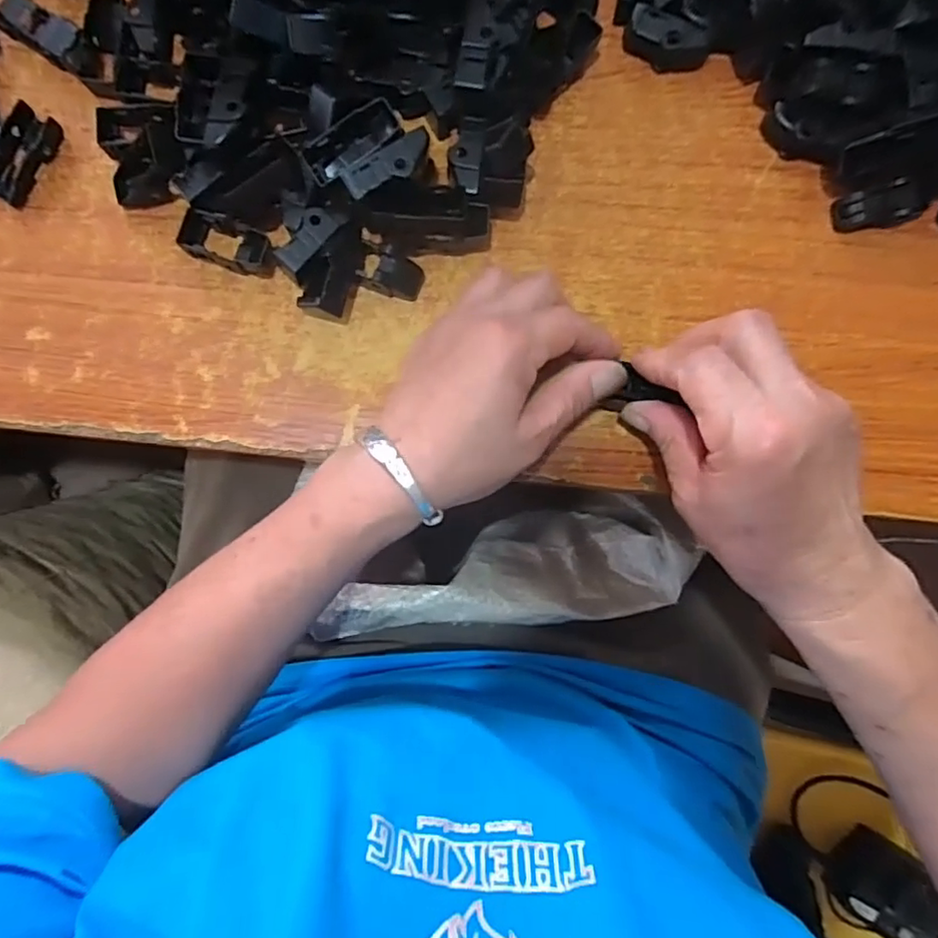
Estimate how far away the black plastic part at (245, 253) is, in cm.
33.8
